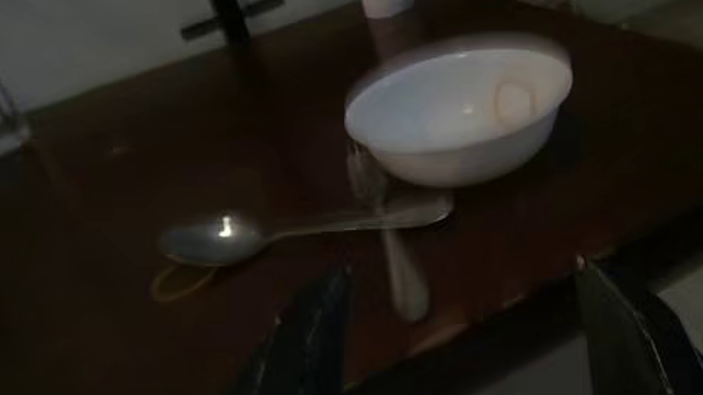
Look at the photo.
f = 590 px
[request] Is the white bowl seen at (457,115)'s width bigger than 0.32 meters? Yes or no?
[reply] No.
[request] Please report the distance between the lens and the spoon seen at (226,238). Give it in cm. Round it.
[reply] It's roughly 37 centimeters from the lens.
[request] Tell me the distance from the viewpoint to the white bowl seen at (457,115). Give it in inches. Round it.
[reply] Approximately 16 inches.
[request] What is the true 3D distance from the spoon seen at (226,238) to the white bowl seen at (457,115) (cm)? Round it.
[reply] The distance is about 17 centimeters.
